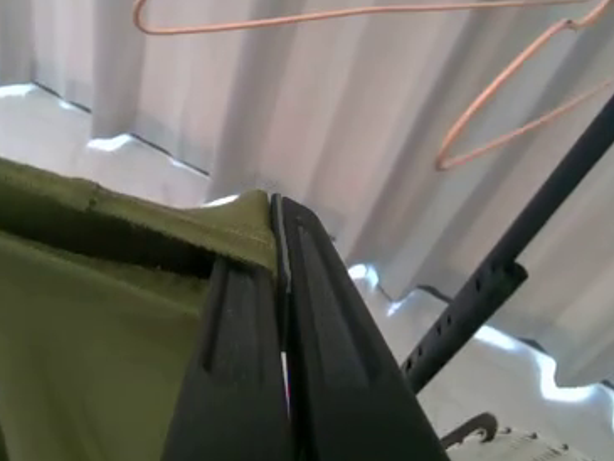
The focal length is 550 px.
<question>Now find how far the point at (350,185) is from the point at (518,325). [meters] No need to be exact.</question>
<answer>around 0.53 m</answer>
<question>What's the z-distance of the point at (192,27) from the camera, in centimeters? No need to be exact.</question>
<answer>around 131 cm</answer>
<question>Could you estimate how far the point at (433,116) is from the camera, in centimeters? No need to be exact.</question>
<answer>around 117 cm</answer>
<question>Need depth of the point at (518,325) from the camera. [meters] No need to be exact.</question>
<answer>around 1.41 m</answer>
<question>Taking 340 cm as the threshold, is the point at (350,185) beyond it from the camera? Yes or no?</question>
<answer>no</answer>
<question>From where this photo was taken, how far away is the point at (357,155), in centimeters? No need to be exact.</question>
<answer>around 135 cm</answer>
